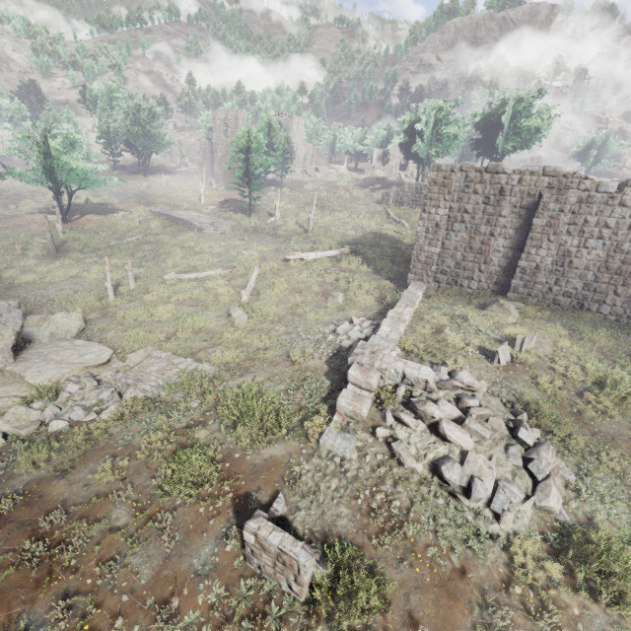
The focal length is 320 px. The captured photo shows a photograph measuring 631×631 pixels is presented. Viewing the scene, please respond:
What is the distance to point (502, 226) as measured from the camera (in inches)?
609

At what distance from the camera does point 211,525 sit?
6645 millimetres

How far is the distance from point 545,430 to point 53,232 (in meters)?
40.4

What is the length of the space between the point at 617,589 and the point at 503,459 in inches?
106

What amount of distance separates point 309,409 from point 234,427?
218 cm

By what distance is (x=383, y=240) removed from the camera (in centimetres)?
2562

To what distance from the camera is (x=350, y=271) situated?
2097 centimetres

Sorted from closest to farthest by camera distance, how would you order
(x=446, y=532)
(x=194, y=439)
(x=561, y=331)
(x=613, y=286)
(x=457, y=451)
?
(x=446, y=532) < (x=457, y=451) < (x=194, y=439) < (x=561, y=331) < (x=613, y=286)

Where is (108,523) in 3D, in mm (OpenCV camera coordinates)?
(-4312, 4332, 6586)

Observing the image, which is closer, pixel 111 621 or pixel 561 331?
pixel 111 621

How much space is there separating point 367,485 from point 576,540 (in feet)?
15.2

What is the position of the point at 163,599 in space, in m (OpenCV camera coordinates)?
(-2.74, 5.12, 5.68)

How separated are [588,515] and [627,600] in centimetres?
173

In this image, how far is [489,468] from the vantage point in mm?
7496

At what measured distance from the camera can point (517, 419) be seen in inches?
347

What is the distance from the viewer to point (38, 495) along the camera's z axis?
710 centimetres

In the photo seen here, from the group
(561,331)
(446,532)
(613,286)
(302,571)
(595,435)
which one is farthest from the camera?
(613,286)

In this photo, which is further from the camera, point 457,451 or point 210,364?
point 210,364

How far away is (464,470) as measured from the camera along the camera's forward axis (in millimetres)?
7410

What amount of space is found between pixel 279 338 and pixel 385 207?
2950 centimetres

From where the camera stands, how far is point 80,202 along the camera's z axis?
4391 cm

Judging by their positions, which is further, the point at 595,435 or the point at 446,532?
the point at 595,435

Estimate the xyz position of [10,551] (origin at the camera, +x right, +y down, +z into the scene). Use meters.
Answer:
(-5.82, 4.50, 6.02)
